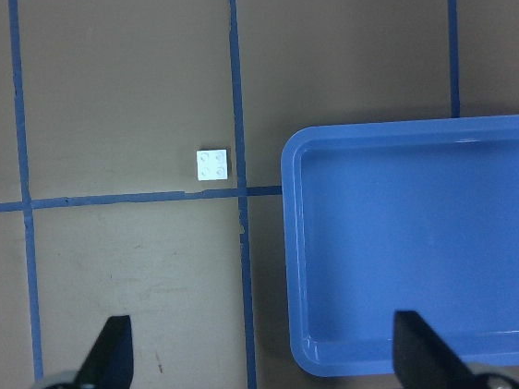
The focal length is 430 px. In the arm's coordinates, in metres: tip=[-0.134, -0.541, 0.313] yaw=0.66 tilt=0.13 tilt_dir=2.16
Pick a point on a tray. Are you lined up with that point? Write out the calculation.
Tray: at (401, 211)
Where the gripper would land: (237, 224)
Offset right in the image: about 0.183 m
Offset up in the image: about 0.011 m
Image right, in the arm's axes = (cos(yaw), sin(yaw)) = (cos(0.66), sin(0.66)) = (0.790, 0.613)
Image up, in the arm's axes = (-sin(yaw), cos(yaw)) = (-0.613, 0.790)
Move = offset right * image right + offset up * image up = 0.183 * (0.790, 0.613) + 0.011 * (-0.613, 0.790) = (0.138, 0.121) m
Goal = tip + move = (-0.134, -0.541) + (0.138, 0.121) = (0.004, -0.420) m
Distance to move = sqrt(0.138^2 + 0.121^2) = 0.184 m
Lined up (within 0.02 m)? 0.184 >= 0.02, so no
